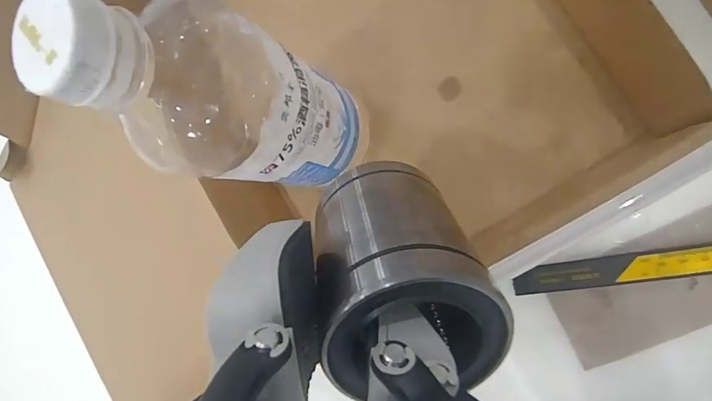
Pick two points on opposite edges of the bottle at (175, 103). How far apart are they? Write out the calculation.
True span ~ 6.3 cm
Edge pixels: (142, 159), (232, 10)
Span in the image = sqrt((232 - 142)**2 + (159 - 10)**2) = 174 px
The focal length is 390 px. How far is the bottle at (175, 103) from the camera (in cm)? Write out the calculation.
Distance from the camera = focal length * true span / span in the image = 390 * 6.3 / 174 = 14.1 cm
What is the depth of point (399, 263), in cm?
10.8
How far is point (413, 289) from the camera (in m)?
0.104
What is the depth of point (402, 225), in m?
0.121
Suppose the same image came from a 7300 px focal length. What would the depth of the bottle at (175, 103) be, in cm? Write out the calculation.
Distance from the camera = focal length * true span / span in the image = 7300 * 6.3 / 174 = 264.3 cm
